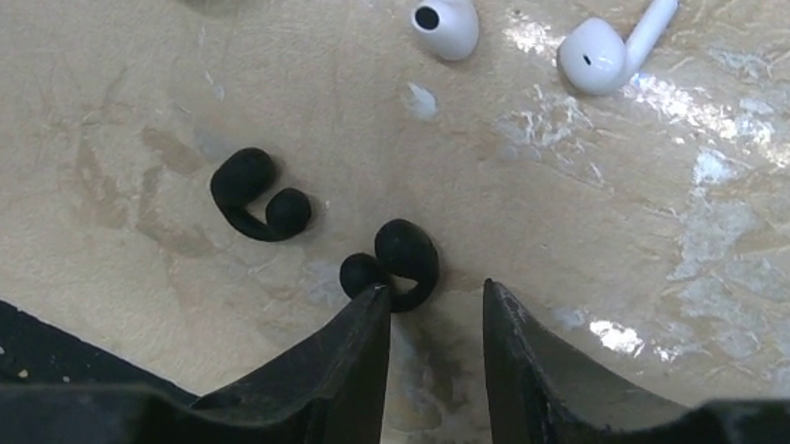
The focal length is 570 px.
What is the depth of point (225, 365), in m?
0.169
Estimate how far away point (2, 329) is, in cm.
17.8
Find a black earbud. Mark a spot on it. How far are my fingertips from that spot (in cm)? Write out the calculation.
Where the fingertips would meet: pixel (432, 294), depth: about 14.9 cm
Black earbud: pixel (245, 175), depth: about 14.8 cm
Forward = object depth - fingertip depth = 14.8 - 14.9 = -0.1 cm
Right of the fingertips: about -4.9 cm
Down from the fingertips: about -3.1 cm
Straight-line distance = sqrt(forward^2 + right^2 + down^2) = sqrt((-0.1)^2 + (-4.9)^2 + (-3.1)^2) = 5.8 cm
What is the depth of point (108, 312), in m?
0.171
